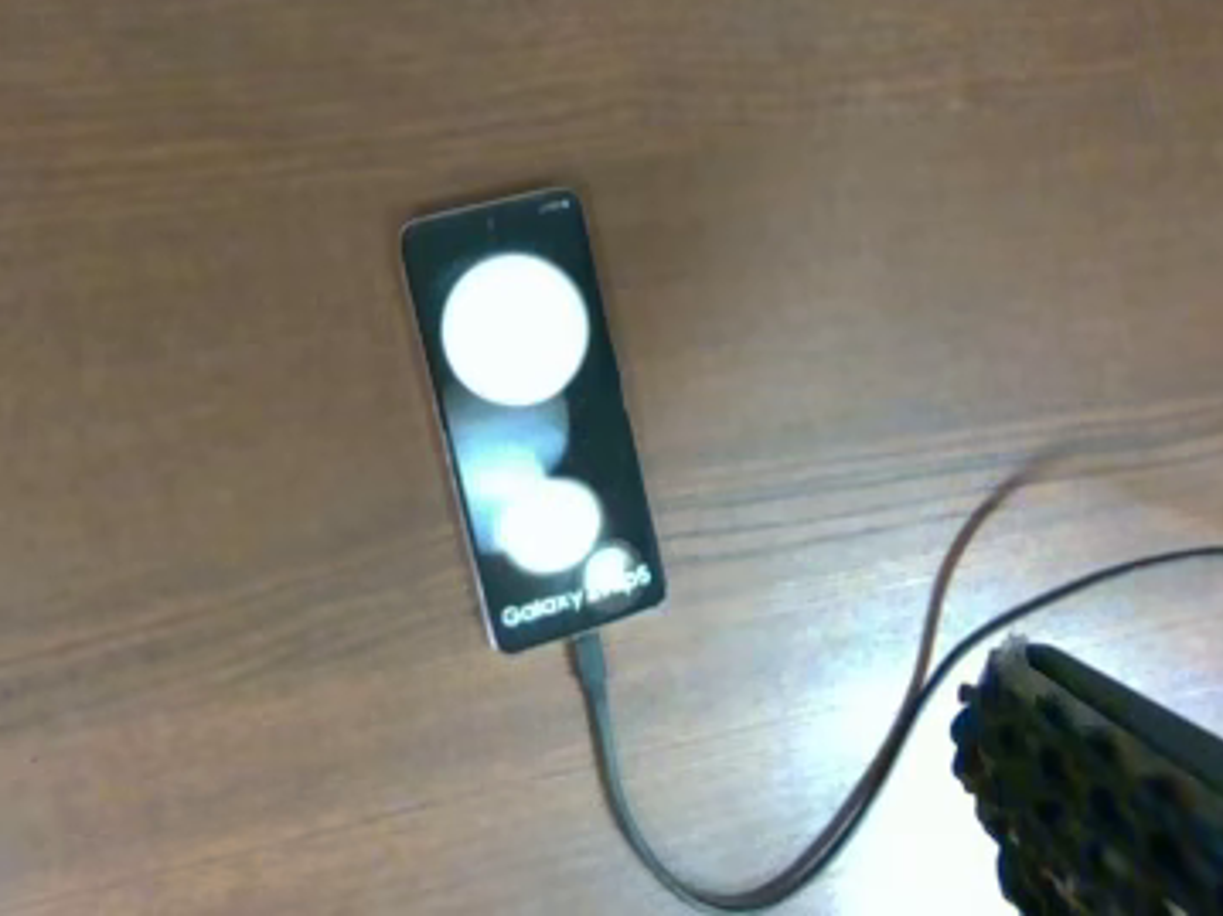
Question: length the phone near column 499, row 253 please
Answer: about 16.4 centimetres

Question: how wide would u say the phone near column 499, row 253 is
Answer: about 6.9 centimetres

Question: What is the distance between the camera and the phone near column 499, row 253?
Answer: about 40.9 centimetres

